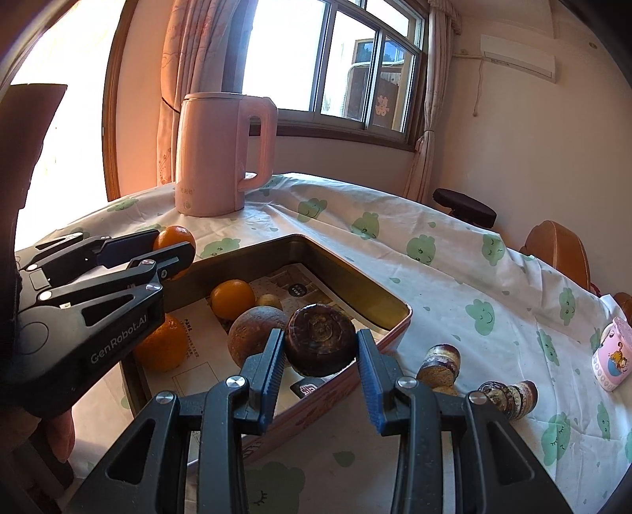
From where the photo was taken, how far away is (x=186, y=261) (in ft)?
0.47

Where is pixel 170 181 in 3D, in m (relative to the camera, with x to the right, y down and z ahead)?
(-0.591, -0.363, 0.788)

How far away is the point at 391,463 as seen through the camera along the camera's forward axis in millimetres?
115

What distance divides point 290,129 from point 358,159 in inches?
24.74

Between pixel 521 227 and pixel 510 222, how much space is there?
4.91 inches

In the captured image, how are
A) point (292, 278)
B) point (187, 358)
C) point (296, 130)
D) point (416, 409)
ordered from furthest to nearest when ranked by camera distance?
point (296, 130) > point (292, 278) > point (187, 358) > point (416, 409)

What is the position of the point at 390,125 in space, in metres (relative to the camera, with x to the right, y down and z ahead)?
(0.635, -1.299, 1.799)

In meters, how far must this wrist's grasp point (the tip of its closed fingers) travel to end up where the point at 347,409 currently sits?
0.07

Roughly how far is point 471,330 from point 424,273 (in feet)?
0.35

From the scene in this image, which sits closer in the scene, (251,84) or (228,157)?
(228,157)

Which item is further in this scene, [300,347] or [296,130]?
[296,130]

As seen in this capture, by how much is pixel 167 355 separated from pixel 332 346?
11.4 cm

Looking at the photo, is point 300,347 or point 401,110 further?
point 401,110

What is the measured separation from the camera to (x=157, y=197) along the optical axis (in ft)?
1.24

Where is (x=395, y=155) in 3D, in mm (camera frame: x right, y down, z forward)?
(647, -990, 1811)

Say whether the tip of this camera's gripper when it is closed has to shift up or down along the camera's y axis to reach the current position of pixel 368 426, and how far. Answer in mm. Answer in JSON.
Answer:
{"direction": "down", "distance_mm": 68}

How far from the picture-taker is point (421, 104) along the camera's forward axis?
168.4 centimetres

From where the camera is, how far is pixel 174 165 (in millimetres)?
758

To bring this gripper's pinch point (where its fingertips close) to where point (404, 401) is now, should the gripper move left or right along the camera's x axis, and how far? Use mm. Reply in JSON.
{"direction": "right", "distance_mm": 28}

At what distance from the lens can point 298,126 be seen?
114.9 centimetres

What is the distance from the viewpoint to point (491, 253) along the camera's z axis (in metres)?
0.30

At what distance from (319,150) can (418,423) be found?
1.50 meters

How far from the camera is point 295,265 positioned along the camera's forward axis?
271 mm

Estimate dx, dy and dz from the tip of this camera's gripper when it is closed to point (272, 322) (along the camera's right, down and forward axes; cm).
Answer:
(-3.0, -0.5, 1.9)

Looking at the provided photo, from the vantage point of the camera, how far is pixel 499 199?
174.4 cm

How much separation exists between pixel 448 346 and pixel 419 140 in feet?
7.49

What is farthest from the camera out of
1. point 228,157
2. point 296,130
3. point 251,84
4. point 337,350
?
point 296,130
